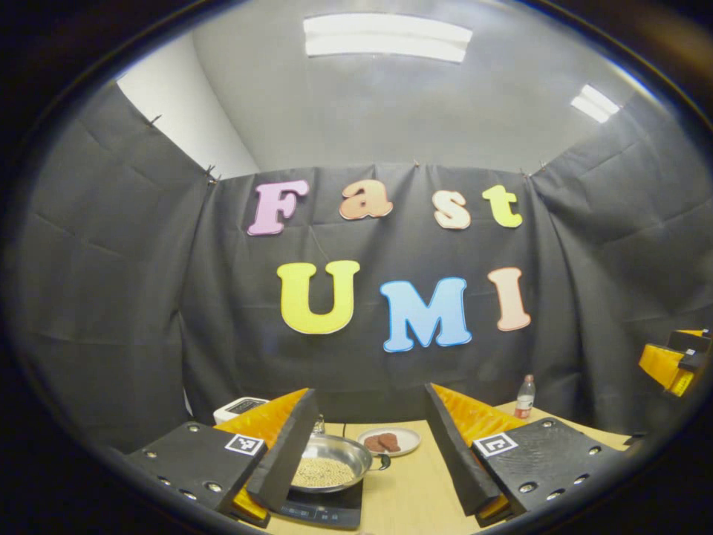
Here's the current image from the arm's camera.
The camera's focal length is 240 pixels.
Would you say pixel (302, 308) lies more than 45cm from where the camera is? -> Yes.
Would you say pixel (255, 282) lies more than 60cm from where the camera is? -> Yes.
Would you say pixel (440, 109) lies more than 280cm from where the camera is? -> No.
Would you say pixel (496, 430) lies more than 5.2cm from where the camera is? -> Yes.
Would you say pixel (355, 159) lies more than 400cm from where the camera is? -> No.
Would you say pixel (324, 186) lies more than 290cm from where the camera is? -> No.
